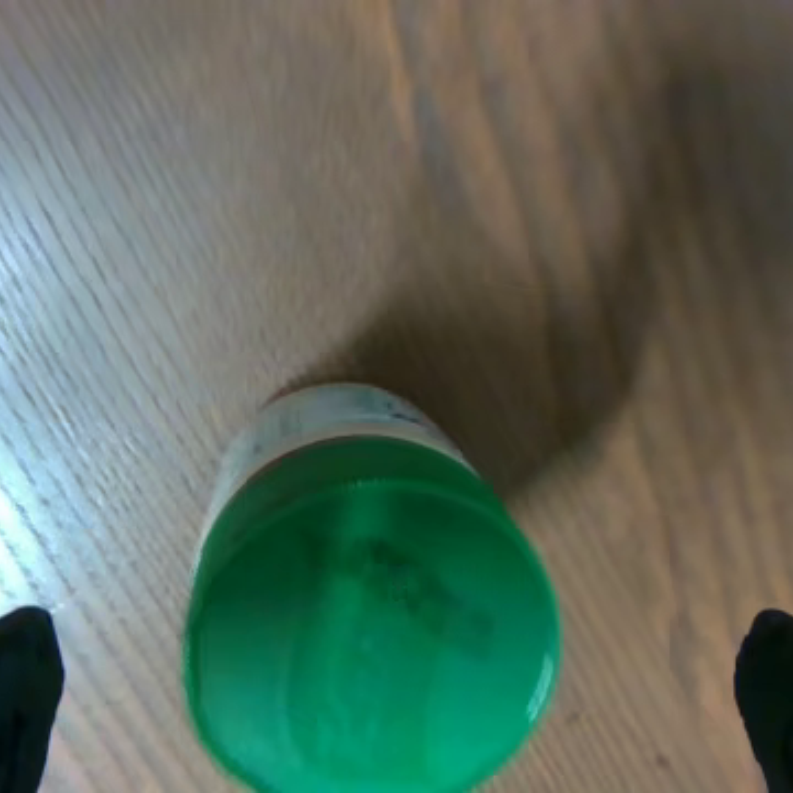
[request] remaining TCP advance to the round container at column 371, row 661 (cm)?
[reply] Approx. 1.8 centimetres
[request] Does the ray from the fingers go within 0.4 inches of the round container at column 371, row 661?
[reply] No
